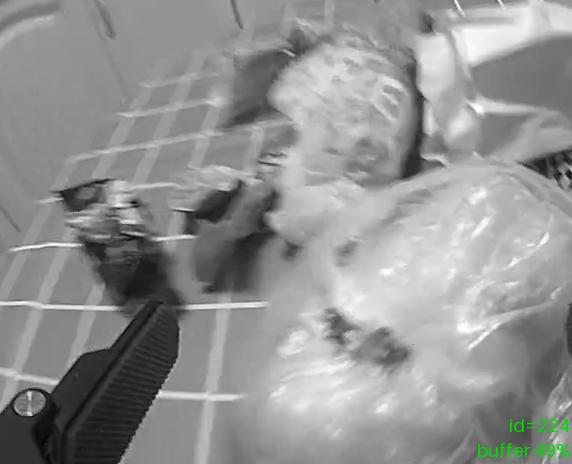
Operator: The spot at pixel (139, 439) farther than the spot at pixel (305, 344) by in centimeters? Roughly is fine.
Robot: 3cm
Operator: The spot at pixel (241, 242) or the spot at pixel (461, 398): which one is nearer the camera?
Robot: the spot at pixel (461, 398)
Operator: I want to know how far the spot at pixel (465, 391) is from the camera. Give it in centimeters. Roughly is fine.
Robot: 11cm
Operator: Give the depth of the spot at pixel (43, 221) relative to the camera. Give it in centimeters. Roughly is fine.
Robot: 26cm
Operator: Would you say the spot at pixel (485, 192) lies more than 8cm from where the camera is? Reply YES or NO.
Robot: YES
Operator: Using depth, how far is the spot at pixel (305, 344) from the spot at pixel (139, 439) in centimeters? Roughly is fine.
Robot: 8cm
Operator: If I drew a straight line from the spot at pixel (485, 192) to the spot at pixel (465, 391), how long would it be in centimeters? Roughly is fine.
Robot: 6cm
